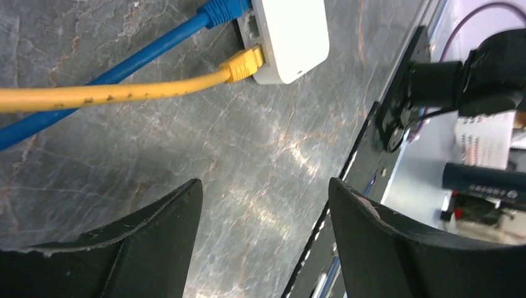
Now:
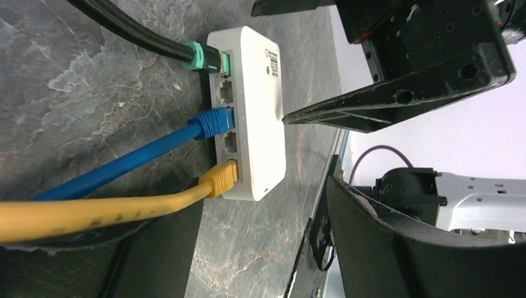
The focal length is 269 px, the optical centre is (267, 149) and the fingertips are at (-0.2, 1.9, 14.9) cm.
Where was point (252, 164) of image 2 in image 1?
[275, 48]
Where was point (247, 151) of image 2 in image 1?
[268, 34]
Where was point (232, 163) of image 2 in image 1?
[253, 48]
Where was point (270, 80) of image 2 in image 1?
out of view
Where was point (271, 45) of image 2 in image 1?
out of view
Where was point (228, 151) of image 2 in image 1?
[253, 37]
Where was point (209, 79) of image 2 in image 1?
out of view
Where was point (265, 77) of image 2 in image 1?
out of view
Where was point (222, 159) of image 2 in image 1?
[249, 46]
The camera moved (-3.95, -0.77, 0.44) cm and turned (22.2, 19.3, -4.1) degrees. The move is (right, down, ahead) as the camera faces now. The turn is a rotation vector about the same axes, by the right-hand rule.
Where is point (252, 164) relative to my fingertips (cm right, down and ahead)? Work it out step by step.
Same point in image 1: (275, 48)
Lens distortion: small
Without the rotation = (275, 48) rotated by (-22.2, -19.3, 4.1) degrees = (187, 153)
Parallax in x = 187 − 252 = -65 px
Pixels from centre = 187 − 267 = -80 px
Depth = (focal length × move right − pixels from centre × move ahead) / parallax = (269 × (-3.95) − (-80) × 0.44) / (-65) = (-1062.55 − (-35.2)) / (-65) = -1027.35 / (-65) = 15.8 cm
Right of the camera = (x − centre x) × depth / focal length = (252 − 267) × 15.8 / 269 = -0.9 cm
Down from the camera = (y − centre y) × depth / focal length = (164 − 149) × 15.8 / 269 = 0.9 cm
Offset = (right, down, depth) − fingertips = (-0.9, 0.9, 15.8) − (-0.2, 1.9, 14.9) = (-0.7, -1.0, 0.9) cm
Would closing now pinch that exact spot? maybe
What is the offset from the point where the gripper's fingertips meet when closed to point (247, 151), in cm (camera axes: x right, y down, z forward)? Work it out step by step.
Same point in image 1: (268, 34)
Lens distortion: small
Without the rotation = (268, 34) rotated by (-22.2, -19.3, 4.1) degrees = (181, 140)
Parallax in x = 181 − 247 = -66 px
Pixels from centre = 181 − 267 = -86 px
Depth = (focal length × move right − pixels from centre × move ahead) / parallax = (269 × (-3.95) − (-86) × 0.44) / (-66) = (-1062.55 − (-37.84)) / (-66) = -1024.71 / (-66) = 15.5 cm
Right of the camera = (x − centre x) × depth / focal length = (247 − 267) × 15.5 / 269 = -1.2 cm
Down from the camera = (y − centre y) × depth / focal length = (151 − 149) × 15.5 / 269 = 0.1 cm
Offset = (right, down, depth) − fingertips = (-1.2, 0.1, 15.5) − (-0.2, 1.9, 14.9) = (-1.0, -1.8, 0.6) cm
Would closing now pinch that exact spot? no
